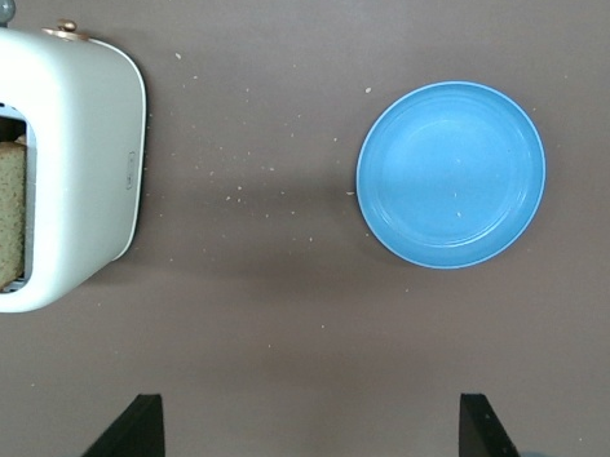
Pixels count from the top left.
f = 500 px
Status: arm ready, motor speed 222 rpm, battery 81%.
1. Compute the depth of the spot at pixel (x=22, y=172) in camera coordinates. [inches] Roughly is fine.
~16 inches
2. What's the depth of the spot at pixel (x=579, y=194) in this frame in inches? Roughly is fine.
~21 inches
3. What distance is the spot at pixel (x=384, y=415) from the camera at in inches? Roughly is fine.
~24 inches
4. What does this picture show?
A white toaster with bread in it and a round blue plate sit on a brownish-grey surface scattered with crumbs.
5. Which is closer to the camera if you compare the blue plate at (x=451, y=174) and the white toaster at (x=82, y=159)?
The white toaster
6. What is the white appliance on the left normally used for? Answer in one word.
Toasting
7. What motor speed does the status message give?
The motor speed is 222 rpm.
